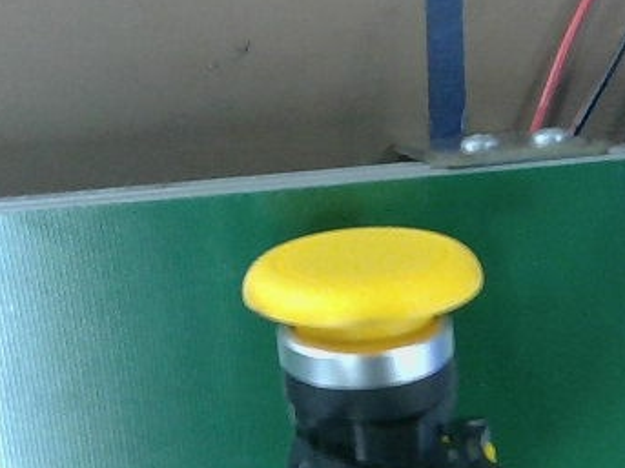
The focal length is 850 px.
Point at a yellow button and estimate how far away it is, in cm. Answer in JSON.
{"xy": [363, 290], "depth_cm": 13.4}
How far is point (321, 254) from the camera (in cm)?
14.9
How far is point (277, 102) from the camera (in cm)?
23.5
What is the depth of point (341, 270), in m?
0.141
